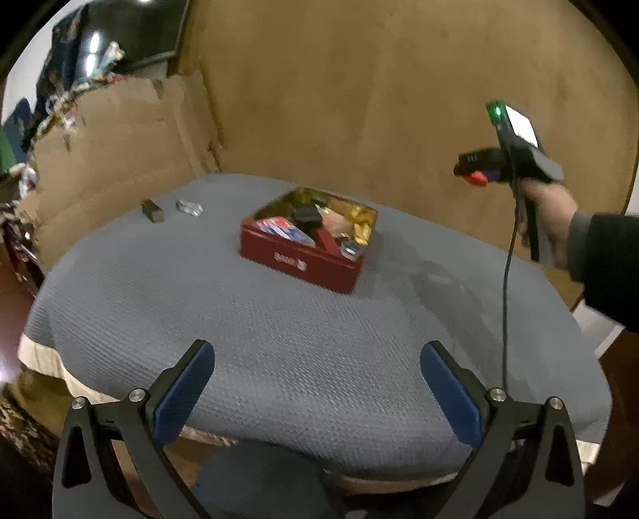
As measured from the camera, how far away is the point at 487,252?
0.624 meters

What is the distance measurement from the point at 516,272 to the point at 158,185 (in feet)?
3.472

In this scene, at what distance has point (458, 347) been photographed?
30.9cm

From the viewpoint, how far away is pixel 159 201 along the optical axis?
45.8 centimetres

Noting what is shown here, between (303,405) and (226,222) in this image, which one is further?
(226,222)

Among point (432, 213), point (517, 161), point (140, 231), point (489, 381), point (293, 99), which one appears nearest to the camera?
point (517, 161)

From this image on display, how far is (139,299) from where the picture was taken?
0.251 m

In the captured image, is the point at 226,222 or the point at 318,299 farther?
the point at 226,222

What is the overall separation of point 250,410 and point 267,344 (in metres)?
0.079

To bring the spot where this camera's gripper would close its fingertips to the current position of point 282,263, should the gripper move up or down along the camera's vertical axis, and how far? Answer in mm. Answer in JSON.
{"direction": "up", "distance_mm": 46}

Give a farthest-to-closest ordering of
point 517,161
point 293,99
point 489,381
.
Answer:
point 293,99 → point 489,381 → point 517,161

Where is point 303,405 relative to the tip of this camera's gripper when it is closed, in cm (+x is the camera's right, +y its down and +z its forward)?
(-1.6, 9.4, 8.1)

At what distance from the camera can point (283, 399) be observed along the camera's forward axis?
0.699ft

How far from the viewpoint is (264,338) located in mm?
264

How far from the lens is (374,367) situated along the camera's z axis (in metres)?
0.263

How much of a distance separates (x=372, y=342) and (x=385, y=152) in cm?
54.2

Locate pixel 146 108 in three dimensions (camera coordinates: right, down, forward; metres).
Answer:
(-0.491, -0.461, 0.450)

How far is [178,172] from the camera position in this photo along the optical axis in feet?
1.990

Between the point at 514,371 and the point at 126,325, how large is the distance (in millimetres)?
558

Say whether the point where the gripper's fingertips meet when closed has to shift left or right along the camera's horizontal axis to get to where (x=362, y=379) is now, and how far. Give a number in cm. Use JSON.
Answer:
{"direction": "right", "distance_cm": 4.6}

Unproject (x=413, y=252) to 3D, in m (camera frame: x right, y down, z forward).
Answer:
(0.197, -0.039, 0.497)

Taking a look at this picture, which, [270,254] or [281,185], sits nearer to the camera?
[270,254]

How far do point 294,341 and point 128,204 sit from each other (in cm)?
51.6

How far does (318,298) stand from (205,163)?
0.635m

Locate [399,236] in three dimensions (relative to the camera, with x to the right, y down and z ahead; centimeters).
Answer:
(18.4, -8.2, 54.7)

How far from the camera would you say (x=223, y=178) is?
0.615 m

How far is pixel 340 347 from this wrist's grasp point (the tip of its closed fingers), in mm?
158
